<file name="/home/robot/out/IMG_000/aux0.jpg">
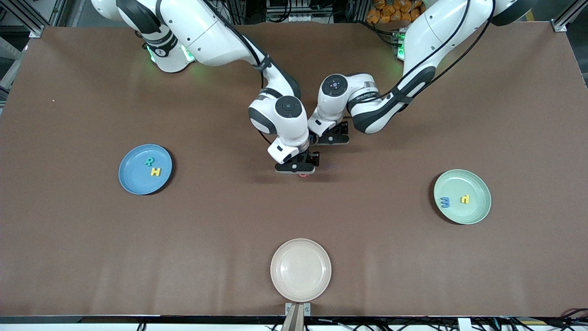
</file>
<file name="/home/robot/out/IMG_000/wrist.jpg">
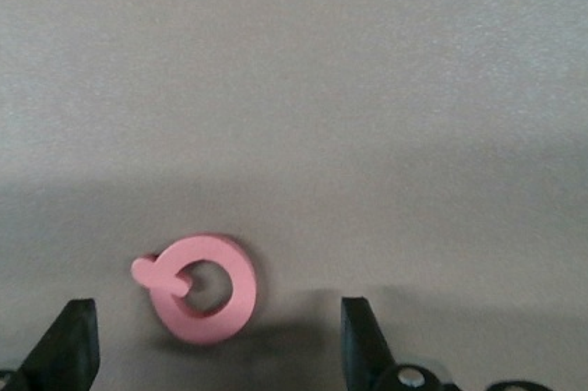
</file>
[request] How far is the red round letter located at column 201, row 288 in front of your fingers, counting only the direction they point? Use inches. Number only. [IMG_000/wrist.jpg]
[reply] 0.3
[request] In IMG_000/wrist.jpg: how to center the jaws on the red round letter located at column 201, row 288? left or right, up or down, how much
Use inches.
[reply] 0.2 to the left, 0.2 up
